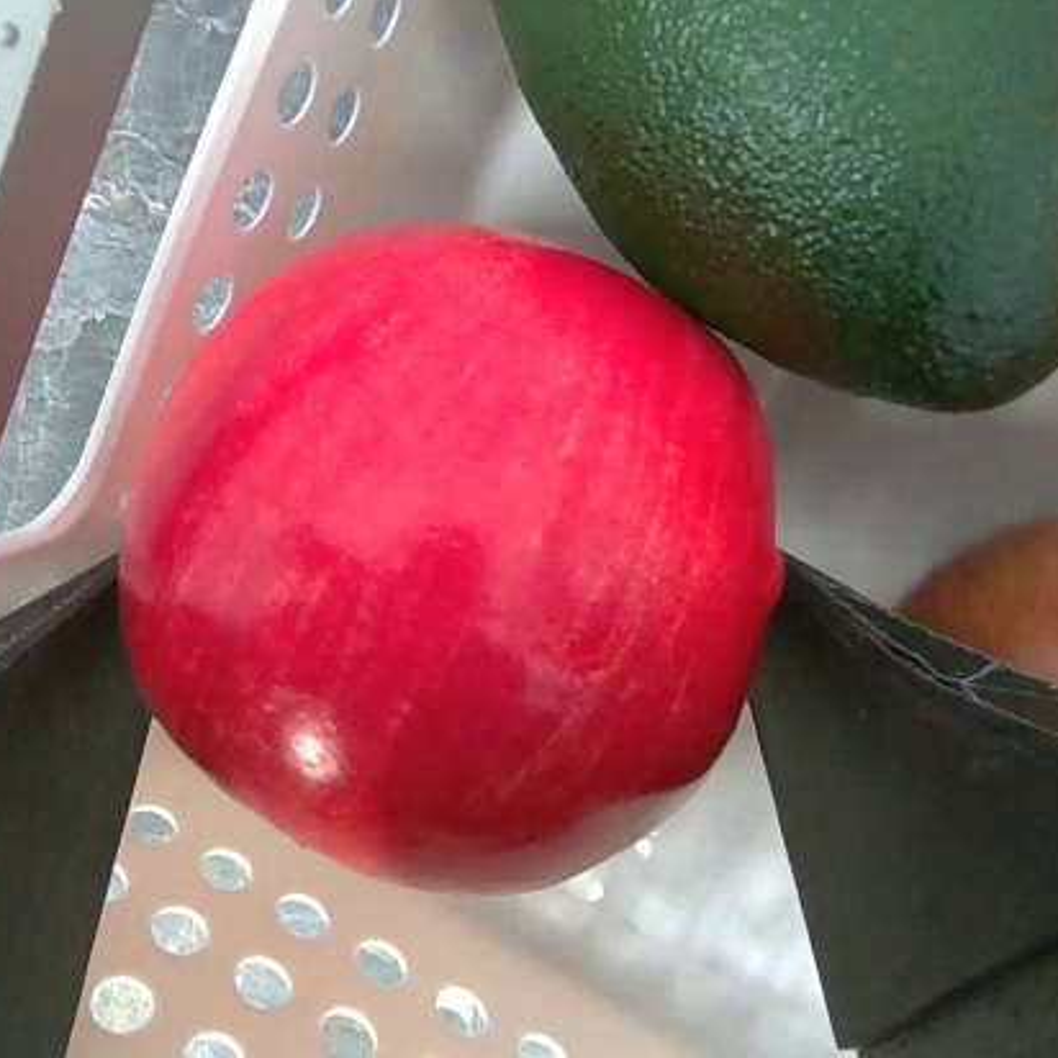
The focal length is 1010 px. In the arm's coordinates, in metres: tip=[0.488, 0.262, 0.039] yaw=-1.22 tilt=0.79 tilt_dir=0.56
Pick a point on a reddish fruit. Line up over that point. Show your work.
Reddish fruit: at (450, 558)
Spot straight below the gripper: (447, 558)
Offset right in the picture ≈ 0.011 m
Offset up in the picture ≈ 0.012 m
Picture right, in the arm's axes = (cos(yaw), sin(yaw)) = (cos(-1.22), sin(-1.22)) = (0.344, -0.939)
Picture up, in the arm's axes = (-sin(yaw), cos(yaw)) = (0.939, 0.344)
Move = offset right * picture right + offset up * picture up = 0.011 * (0.344, -0.939) + 0.012 * (0.939, 0.344) = (0.015, -0.006) m
Target = tip + move = (0.488, 0.262) + (0.015, -0.006) = (0.503, 0.256) m
Distance to move = sqrt(0.015^2 + (-0.006)^2) = 0.016 m
Lined up already (within 0.02 m)? 0.016 < 0.02, so yes
